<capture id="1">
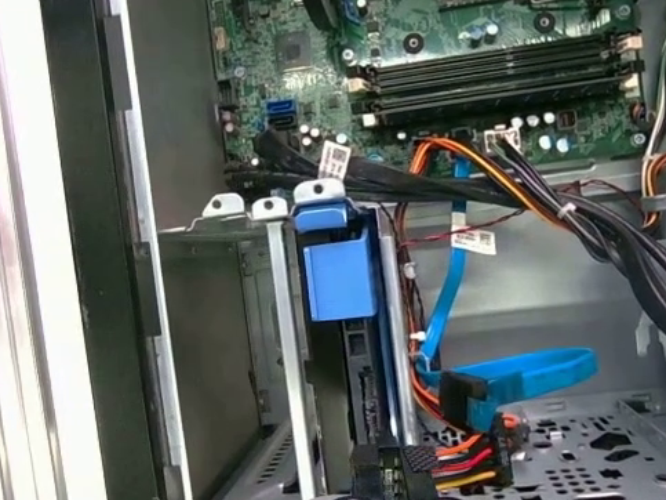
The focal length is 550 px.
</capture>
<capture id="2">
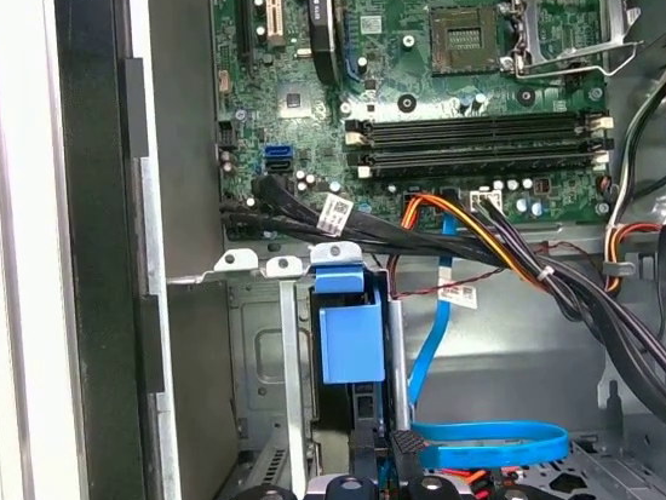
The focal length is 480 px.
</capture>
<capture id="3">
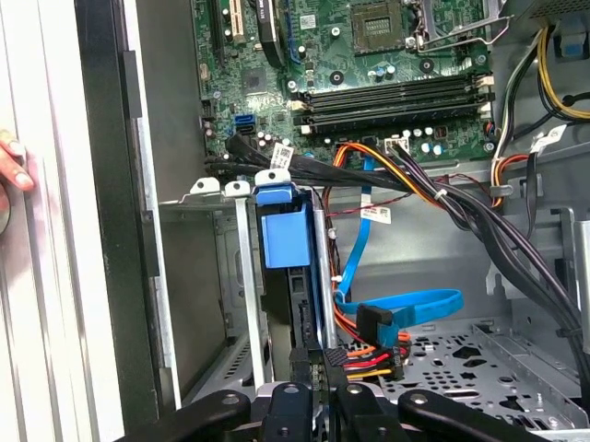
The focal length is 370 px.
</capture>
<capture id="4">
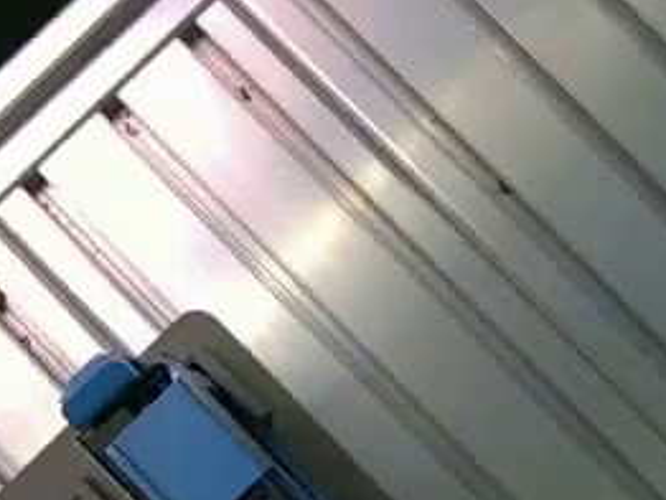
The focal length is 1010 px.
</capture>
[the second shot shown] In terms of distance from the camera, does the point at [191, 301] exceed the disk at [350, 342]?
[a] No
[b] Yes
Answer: b
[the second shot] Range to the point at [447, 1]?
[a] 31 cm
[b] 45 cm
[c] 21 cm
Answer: a
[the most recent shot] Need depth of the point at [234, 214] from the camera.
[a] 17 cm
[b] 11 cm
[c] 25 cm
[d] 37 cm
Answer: d
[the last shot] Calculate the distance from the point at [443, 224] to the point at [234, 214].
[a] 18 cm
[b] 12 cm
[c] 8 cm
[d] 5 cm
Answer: c
